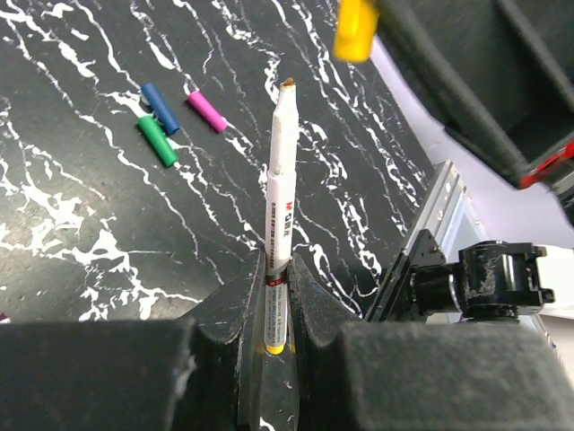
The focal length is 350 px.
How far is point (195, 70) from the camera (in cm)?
32.6
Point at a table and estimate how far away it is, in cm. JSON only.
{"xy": [73, 225], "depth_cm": 23.2}
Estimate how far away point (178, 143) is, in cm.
29.7
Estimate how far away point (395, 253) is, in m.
0.47
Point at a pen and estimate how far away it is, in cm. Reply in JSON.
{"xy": [280, 180], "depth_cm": 11.6}
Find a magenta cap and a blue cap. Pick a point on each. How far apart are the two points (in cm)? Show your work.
Magenta cap: pixel (207, 111), depth ≈ 31.3 cm
Blue cap: pixel (162, 108), depth ≈ 28.2 cm
Difference in the image plane ≈ 3.0 cm
Depth difference = 31.3 - 28.2 = 3.1 cm
Straight-line distance = √(difference in the image plane² + depth difference²) = √(3.0² + 3.1²) = 4.3 cm
